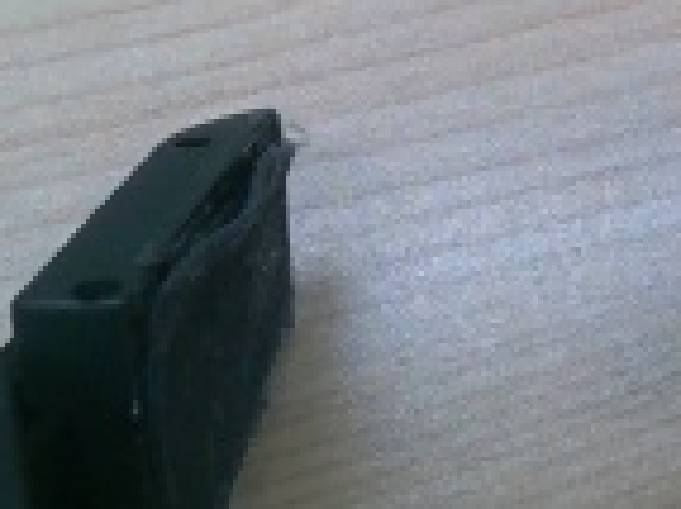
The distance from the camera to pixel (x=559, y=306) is 10.7cm.
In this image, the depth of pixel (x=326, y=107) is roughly 12.0cm.
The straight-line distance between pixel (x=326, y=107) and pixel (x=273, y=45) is 1.1cm.
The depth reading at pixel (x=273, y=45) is 12.5cm.
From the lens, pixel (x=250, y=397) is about 8.6cm away.
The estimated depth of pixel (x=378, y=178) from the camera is 11.6cm.
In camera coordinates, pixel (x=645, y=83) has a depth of 11.6cm.
